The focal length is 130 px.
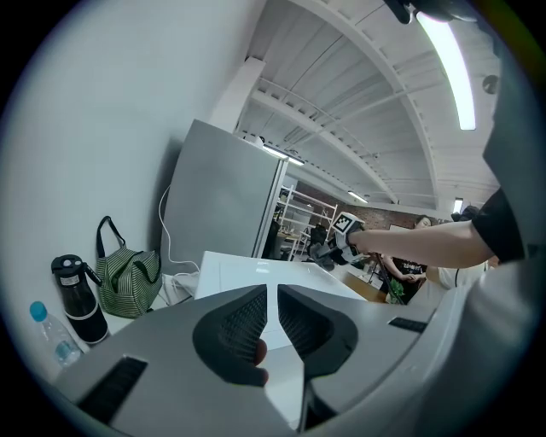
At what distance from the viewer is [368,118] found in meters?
1.282

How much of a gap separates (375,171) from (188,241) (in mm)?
3630

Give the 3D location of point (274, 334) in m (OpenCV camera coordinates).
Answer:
(0.002, 0.168, 0.142)

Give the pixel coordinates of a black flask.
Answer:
(75,299)

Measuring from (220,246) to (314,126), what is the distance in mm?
2179

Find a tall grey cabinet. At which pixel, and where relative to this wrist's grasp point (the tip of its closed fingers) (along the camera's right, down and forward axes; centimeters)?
(218, 196), offset (-27.3, -14.1, 48.8)

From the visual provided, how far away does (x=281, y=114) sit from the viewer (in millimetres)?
1637

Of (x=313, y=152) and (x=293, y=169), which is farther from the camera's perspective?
(x=293, y=169)

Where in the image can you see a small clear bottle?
[48,333]

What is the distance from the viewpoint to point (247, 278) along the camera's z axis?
0.267m

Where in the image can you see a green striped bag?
(129, 278)

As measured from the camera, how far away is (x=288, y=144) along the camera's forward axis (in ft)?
8.626

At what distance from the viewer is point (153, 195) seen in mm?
496

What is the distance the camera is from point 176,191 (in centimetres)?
49.4

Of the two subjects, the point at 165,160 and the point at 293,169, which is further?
the point at 293,169

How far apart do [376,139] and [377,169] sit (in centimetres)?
104.3

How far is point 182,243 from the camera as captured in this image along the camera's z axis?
0.534m

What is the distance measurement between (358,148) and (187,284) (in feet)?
9.716

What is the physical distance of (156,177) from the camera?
0.476m

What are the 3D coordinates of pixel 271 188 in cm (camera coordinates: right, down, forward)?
(-0.8, -15.5, 74.2)

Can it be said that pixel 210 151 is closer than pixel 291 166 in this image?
Yes
